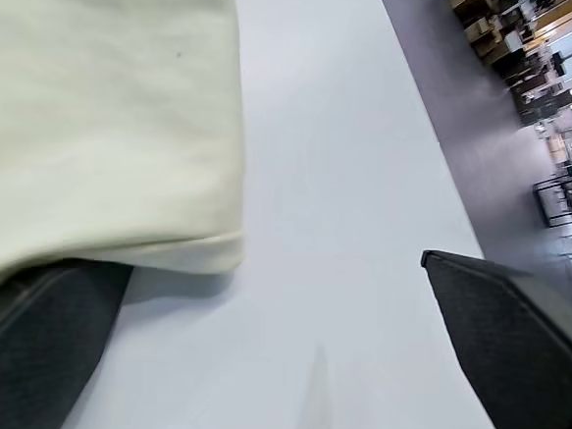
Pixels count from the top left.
What's the z-distance of the point at <141, 353> from the camera, in inches?
Answer:
3.3 inches
Compare the depth of the point at <85, 264> and the point at <140, 91>; which is closer to the camera?
Answer:
the point at <85, 264>
At what distance from the camera does the point at <228, 63> appear, in inches?
Answer:
5.3 inches
distance from camera to the point at <31, 13>, in inches?
Answer:
3.6 inches
